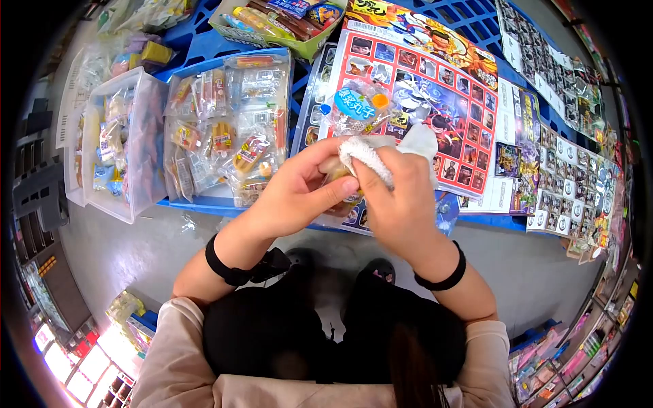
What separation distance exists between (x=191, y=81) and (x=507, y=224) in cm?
80.4

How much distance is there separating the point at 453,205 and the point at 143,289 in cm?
128.7

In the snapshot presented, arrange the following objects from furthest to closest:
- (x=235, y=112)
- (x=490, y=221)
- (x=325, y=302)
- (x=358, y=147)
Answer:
1. (x=325, y=302)
2. (x=490, y=221)
3. (x=235, y=112)
4. (x=358, y=147)

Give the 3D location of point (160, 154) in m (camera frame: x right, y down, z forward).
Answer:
(-0.358, -0.121, 0.329)

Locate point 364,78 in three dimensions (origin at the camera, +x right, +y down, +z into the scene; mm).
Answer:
(58, -209, 277)

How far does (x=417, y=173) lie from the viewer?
0.162 metres

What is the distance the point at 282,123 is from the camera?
0.990ft

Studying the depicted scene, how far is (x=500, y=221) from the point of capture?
1.309 feet

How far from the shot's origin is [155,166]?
12.73 inches

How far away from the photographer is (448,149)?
1.034 ft

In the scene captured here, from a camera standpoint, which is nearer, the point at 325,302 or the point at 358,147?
the point at 358,147

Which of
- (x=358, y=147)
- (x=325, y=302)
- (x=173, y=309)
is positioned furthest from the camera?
(x=325, y=302)

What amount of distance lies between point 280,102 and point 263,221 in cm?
21.7

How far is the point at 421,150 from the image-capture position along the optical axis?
0.299m

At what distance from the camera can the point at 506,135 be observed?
33.1cm

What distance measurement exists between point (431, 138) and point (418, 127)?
28 millimetres

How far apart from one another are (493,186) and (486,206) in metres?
0.050

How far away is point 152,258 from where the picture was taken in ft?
2.007

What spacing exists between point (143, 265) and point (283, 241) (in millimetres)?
715

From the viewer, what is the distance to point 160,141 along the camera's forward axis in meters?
0.320

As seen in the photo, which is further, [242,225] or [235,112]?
[235,112]

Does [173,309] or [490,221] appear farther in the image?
[490,221]

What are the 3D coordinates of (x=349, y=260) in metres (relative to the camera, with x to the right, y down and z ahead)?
(0.063, 0.141, 0.587)
